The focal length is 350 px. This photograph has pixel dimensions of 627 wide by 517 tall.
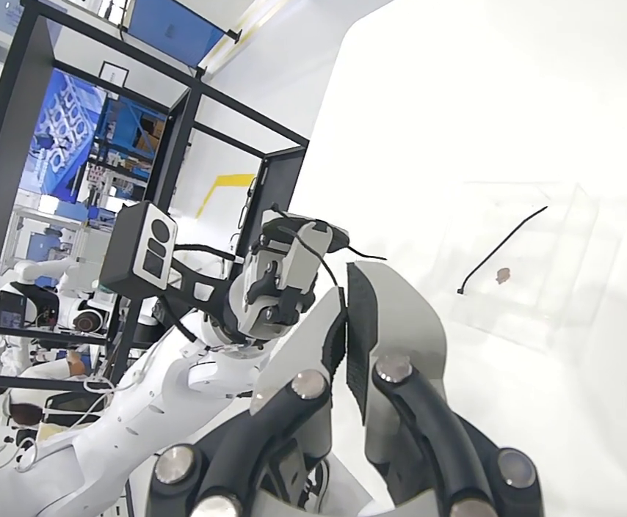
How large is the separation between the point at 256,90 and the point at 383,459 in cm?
330.4

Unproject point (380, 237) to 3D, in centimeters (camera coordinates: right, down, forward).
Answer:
(7.7, -1.7, 41.5)

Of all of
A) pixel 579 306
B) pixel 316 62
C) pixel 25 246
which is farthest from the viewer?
pixel 25 246

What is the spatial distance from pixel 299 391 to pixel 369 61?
57.9 cm

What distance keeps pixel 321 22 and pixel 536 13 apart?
2.444m

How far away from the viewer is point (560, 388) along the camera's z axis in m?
0.218

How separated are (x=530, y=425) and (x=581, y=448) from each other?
35 millimetres

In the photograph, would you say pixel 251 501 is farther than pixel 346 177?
No

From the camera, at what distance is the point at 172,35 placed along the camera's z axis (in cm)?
404.5

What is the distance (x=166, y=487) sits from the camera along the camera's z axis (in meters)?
0.067

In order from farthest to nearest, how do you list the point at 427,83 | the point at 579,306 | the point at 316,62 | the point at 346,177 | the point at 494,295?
the point at 316,62 → the point at 346,177 → the point at 427,83 → the point at 494,295 → the point at 579,306

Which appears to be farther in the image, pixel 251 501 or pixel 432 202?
pixel 432 202

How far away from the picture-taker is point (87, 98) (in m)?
3.942

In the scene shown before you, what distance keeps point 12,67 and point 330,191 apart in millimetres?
713

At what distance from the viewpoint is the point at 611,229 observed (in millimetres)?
217

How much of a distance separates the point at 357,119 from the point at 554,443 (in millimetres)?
464

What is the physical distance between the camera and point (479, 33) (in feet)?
1.223

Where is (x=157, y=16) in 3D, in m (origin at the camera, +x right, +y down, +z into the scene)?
(-1.638, -2.499, 3.800)

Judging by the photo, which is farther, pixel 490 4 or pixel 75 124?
pixel 75 124

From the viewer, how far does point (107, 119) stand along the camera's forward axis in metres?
4.056

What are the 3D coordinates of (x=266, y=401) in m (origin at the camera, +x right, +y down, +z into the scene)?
(-0.011, 0.034, 0.081)

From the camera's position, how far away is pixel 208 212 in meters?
3.317

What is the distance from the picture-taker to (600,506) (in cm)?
17.9
